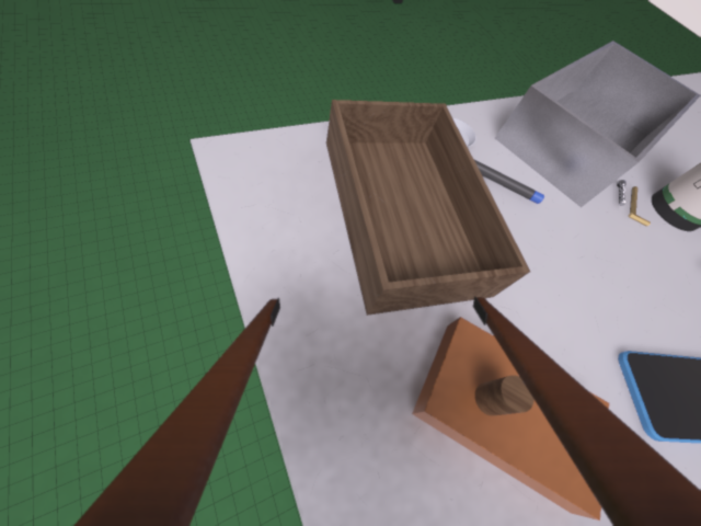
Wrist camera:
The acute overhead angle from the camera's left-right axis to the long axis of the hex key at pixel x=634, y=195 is 60 deg.
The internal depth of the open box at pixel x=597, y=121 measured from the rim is 6.6 cm.
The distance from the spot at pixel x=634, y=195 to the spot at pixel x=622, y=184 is 1.9 cm.
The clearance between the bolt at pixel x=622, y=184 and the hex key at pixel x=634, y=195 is 1.0 cm.
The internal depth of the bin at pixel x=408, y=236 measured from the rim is 4.7 cm.
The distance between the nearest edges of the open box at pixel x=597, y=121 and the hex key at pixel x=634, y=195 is 2.6 cm.
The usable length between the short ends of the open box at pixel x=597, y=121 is 22.6 cm.
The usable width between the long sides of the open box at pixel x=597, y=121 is 12.4 cm.
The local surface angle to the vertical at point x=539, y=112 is 0 deg.
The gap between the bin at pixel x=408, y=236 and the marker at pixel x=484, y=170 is 1.4 cm.
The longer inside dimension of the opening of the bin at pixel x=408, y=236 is 19.0 cm.
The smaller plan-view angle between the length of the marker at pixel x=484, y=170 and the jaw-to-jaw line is 28 deg.
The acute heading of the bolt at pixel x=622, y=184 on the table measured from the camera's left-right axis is 65 deg.
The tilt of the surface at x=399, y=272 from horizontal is 0 deg.
